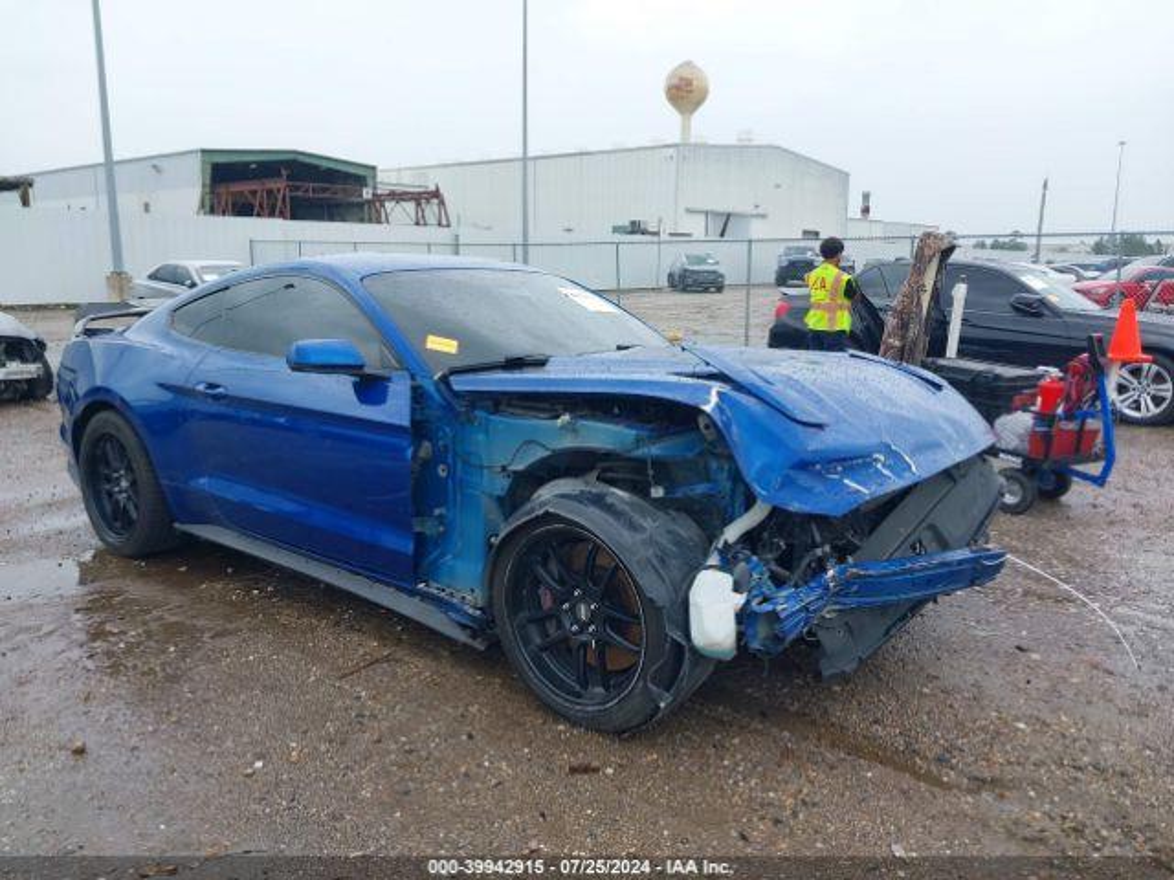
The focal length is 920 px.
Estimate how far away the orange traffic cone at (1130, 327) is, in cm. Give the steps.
Opposite edges: (1124, 299), (1141, 363)
True span ~ 39.1 cm
Span in the image = sqrt((1141 - 1124)**2 + (363 - 299)**2) = 66 px
Distance from the camera = focal length * true span / span in the image = 920 * 39.1 / 66 = 545.0 cm
